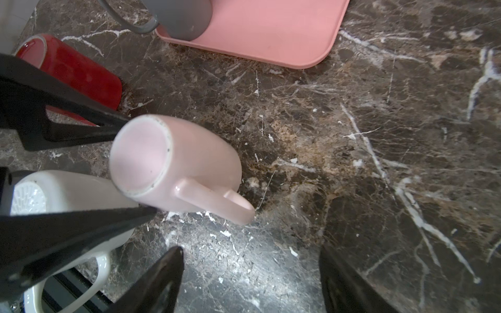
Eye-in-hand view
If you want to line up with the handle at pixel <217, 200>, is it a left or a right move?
left
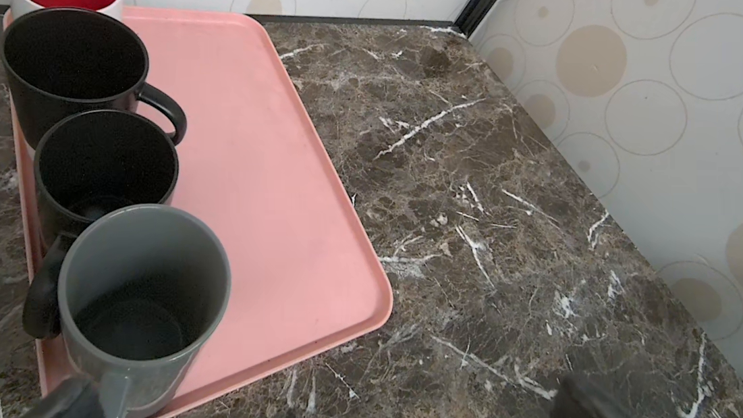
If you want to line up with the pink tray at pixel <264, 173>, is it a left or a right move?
left
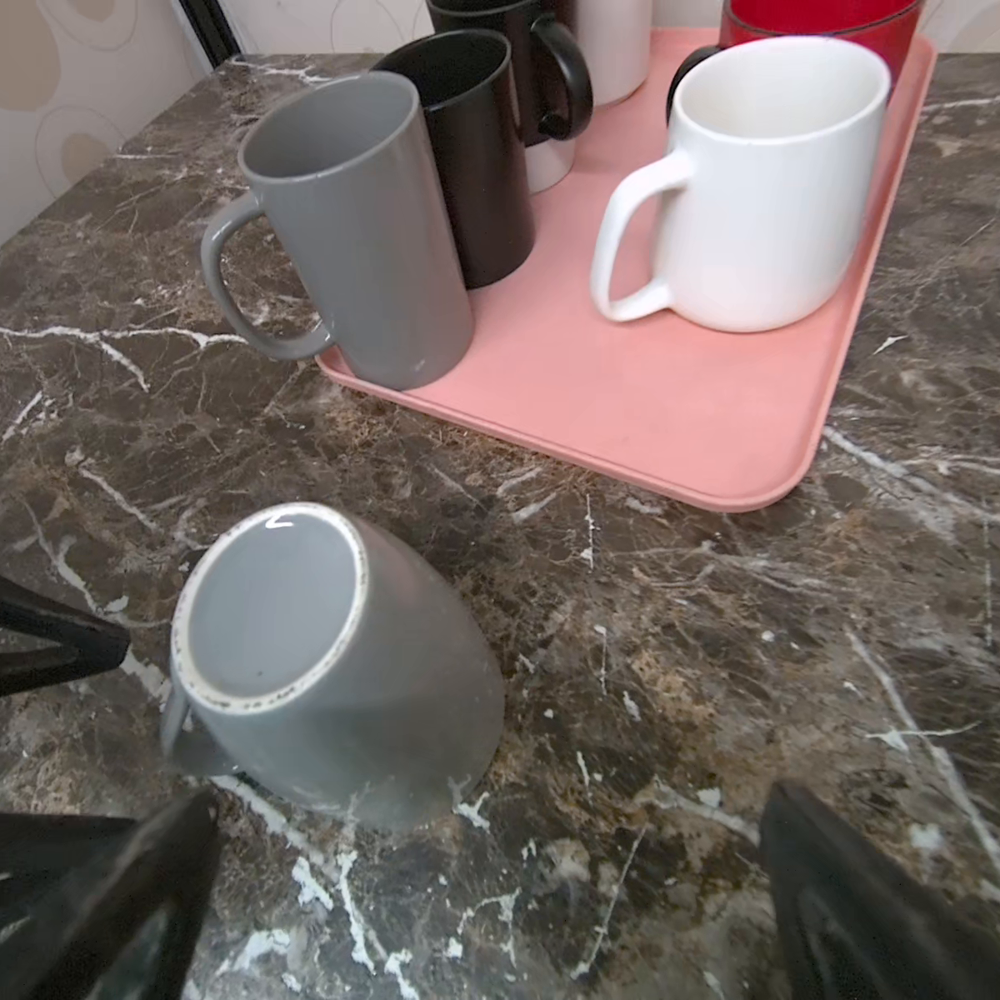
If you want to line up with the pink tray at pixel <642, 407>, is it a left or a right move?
right
